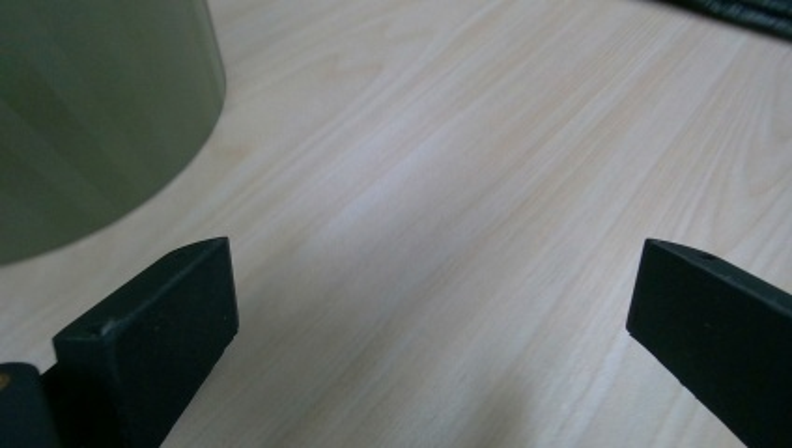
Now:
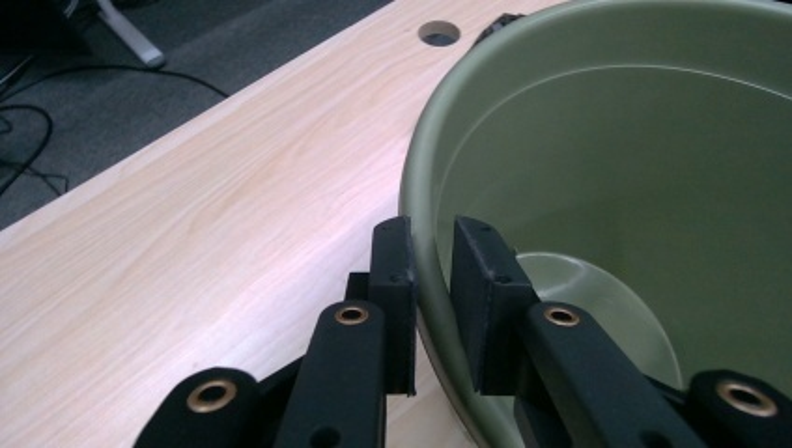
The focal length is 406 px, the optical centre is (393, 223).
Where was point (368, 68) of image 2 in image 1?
out of view
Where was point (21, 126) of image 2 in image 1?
out of view
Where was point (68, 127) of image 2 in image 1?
out of view
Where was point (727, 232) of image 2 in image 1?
out of view
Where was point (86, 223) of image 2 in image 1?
out of view
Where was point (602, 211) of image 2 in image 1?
out of view
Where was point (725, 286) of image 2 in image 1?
out of view
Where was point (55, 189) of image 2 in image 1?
out of view
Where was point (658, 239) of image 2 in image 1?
out of view
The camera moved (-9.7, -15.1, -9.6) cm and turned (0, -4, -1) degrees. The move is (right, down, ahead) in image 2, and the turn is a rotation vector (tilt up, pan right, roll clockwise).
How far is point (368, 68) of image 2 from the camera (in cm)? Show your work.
In image 1: out of view, so can't triangulate
Estimated depth ~ 43.8 cm
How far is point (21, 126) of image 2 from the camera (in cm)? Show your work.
In image 1: out of view, so can't triangulate
Estimated depth ~ 133.1 cm
